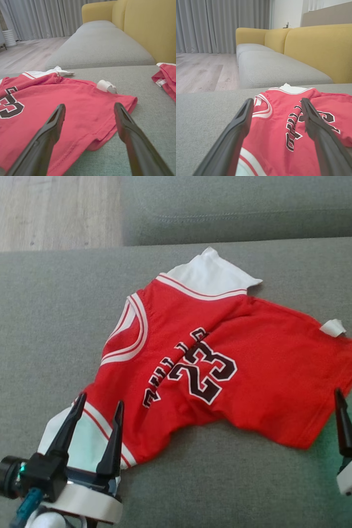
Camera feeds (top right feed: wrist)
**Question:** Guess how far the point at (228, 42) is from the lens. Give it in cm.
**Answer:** I'd say 339.4 centimetres.

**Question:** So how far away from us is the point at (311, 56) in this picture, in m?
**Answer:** Depth: 1.011 metres.

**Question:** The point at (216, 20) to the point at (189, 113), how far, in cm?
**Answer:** Looks like 349.0 centimetres.

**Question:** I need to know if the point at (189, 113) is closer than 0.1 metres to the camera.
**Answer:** No.

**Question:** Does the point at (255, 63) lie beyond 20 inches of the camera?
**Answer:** Yes.

